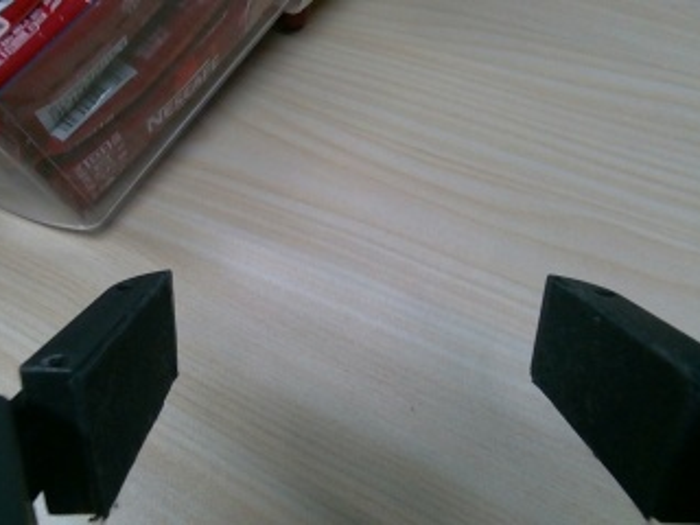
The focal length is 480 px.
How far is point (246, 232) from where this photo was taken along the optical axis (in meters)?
0.162

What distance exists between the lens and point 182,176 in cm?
17.3

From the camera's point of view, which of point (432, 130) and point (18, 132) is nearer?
point (18, 132)

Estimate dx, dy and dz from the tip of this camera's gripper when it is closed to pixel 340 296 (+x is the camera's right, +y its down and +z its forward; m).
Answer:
(-0.002, 0.004, 0.040)

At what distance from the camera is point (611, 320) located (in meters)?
0.077

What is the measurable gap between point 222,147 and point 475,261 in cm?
10.4

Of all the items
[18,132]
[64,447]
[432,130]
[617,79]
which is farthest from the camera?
[617,79]

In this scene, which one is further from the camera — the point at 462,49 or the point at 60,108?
the point at 462,49

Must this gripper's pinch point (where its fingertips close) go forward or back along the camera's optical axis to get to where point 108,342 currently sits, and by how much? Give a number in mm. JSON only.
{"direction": "back", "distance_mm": 49}

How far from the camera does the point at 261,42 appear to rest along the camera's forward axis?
219 millimetres

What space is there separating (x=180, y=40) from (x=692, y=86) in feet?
0.713

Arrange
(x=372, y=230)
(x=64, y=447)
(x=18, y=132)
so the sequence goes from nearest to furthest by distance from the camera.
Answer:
(x=64, y=447) < (x=18, y=132) < (x=372, y=230)

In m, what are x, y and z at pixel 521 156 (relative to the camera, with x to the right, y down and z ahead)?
(0.066, -0.041, 0.191)

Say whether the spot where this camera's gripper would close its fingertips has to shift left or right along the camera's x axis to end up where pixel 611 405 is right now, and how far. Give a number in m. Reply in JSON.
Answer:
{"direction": "right", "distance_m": 0.042}

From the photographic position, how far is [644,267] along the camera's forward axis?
0.168 m

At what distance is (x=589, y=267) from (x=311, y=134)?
0.111 metres

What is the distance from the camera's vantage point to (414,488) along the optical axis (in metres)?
0.125

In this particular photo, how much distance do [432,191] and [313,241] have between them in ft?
0.161

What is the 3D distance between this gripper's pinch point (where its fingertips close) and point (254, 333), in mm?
44

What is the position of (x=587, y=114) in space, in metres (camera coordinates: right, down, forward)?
(0.099, -0.062, 0.207)

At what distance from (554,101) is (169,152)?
0.162 metres

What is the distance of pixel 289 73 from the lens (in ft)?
0.684

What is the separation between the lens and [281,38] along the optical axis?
0.221 m

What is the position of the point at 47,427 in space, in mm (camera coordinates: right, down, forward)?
(-39, 22, 58)

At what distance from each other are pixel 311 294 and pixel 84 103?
0.285 ft

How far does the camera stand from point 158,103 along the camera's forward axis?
0.153 metres

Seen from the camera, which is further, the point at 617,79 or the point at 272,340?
the point at 617,79
